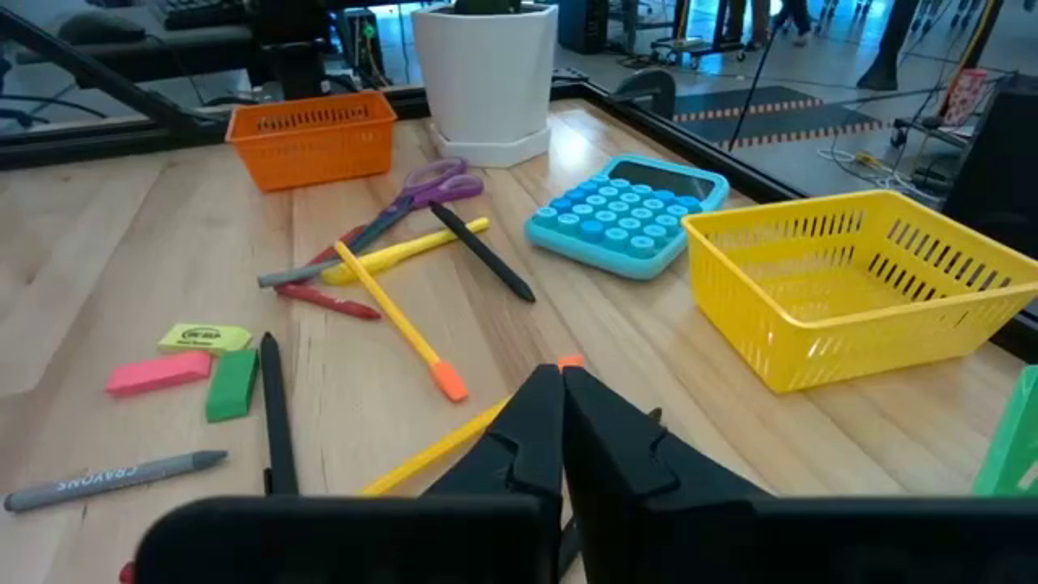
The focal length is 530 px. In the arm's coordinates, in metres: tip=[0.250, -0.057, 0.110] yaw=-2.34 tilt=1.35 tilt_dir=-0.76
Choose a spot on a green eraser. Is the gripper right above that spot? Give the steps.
Green eraser: at (232, 385)
Where the gripper would land: below the picture
Offset right in the picture: about -0.167 m
Offset up in the picture: about 0.131 m
Picture right, in the arm's axes = (cos(yaw), sin(yaw)) = (cos(-2.34), sin(-2.34)) = (-0.696, -0.718)
Picture up, in the arm's axes = (-sin(yaw), cos(yaw)) = (0.718, -0.696)
Move = offset right * picture right + offset up * picture up = -0.167 * (-0.696, -0.718) + 0.131 * (0.718, -0.696) = (0.210, 0.029) m
New position = tip + move = (0.250, -0.057) + (0.210, 0.029) = (0.460, -0.028) m
Distance to move = sqrt(0.210^2 + 0.029^2) = 0.212 m
Lined up (within 0.02 m)? 0.212 >= 0.02, so no
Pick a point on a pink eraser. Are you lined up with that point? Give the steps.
Pink eraser: at (158, 373)
Where the gripper would land: below the picture
Offset right in the picture: about -0.213 m
Offset up in the picture: about 0.139 m
Picture right, in the arm's axes = (cos(yaw), sin(yaw)) = (cos(-2.34), sin(-2.34)) = (-0.696, -0.718)
Picture up, in the arm's axes = (-sin(yaw), cos(yaw)) = (0.718, -0.696)
Move = offset right * picture right + offset up * picture up = -0.213 * (-0.696, -0.718) + 0.139 * (0.718, -0.696) = (0.248, 0.056) m
New position = tip + move = (0.250, -0.057) + (0.248, 0.056) = (0.498, -0.001) m
Distance to move = sqrt(0.248^2 + 0.056^2) = 0.254 m
Lined up (within 0.02 m)? 0.254 >= 0.02, so no
